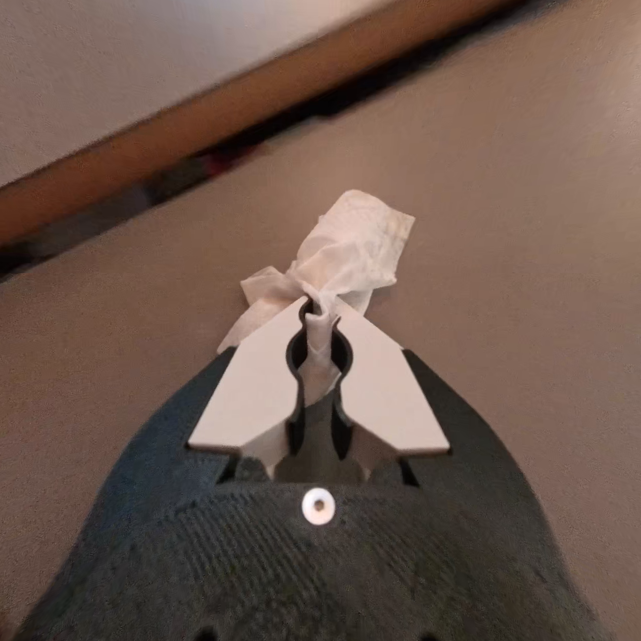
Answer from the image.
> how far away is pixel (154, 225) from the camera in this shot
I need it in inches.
7.0 inches.
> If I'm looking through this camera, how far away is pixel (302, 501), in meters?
0.051 meters.
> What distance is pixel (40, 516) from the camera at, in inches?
6.1 inches.
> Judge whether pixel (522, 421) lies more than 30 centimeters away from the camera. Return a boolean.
False
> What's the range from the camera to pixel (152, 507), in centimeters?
5.3 centimeters.
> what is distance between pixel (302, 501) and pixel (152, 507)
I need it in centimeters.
3.0 centimeters.
